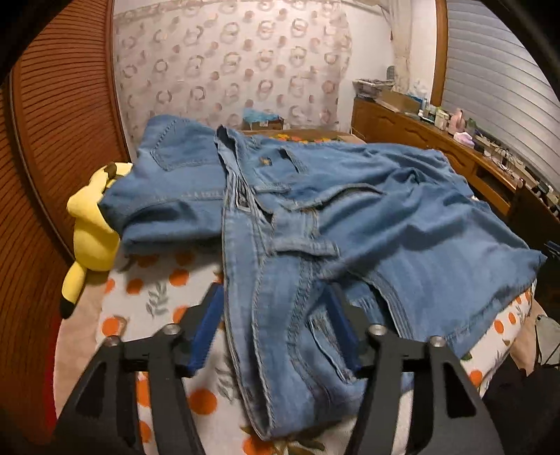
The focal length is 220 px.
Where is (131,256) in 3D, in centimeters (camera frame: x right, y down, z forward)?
(-15.4, 2.2, 19.7)

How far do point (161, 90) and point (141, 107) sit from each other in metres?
0.256

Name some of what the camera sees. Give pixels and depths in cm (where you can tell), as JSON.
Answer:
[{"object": "white orange-dotted cover", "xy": [158, 291], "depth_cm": 17.2}, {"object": "slatted wooden door", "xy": [53, 140]}, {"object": "yellow plush toy", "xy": [91, 228], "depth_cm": 37.4}]

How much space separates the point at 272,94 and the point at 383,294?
6.668 ft

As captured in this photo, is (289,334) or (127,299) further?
(127,299)

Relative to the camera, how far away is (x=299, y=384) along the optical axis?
0.106 m

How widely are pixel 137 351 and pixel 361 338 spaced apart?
0.087 meters

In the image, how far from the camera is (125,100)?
1.357m

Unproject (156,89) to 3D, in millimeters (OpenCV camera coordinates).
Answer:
(-1044, -1288, 1398)

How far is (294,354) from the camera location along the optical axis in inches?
4.86

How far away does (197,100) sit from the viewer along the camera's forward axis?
1.573m

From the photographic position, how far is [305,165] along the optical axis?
0.328 m

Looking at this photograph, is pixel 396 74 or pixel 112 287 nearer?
pixel 112 287

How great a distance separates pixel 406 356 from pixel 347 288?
10.9 centimetres

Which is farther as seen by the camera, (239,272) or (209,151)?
(209,151)

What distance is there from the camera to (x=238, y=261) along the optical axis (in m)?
0.174

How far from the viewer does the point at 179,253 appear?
0.203 m

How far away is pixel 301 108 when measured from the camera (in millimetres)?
1819
